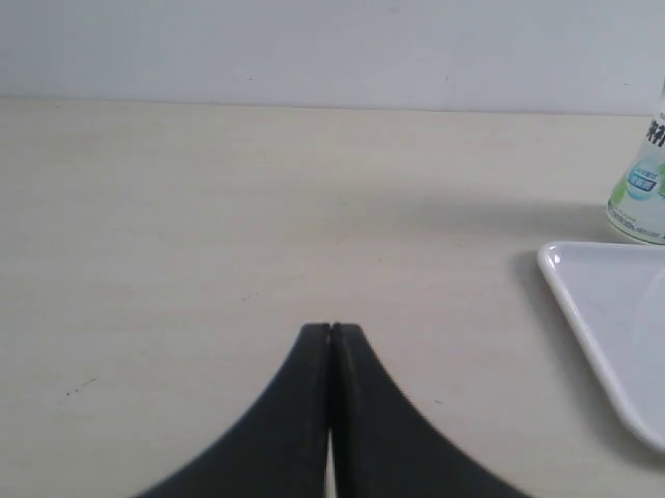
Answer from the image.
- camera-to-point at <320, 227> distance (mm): 462
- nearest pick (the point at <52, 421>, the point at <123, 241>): point at <52, 421>
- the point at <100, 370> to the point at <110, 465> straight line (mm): 67
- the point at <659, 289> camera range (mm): 416
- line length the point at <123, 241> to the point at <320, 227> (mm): 168
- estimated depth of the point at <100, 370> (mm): 324
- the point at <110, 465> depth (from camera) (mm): 275
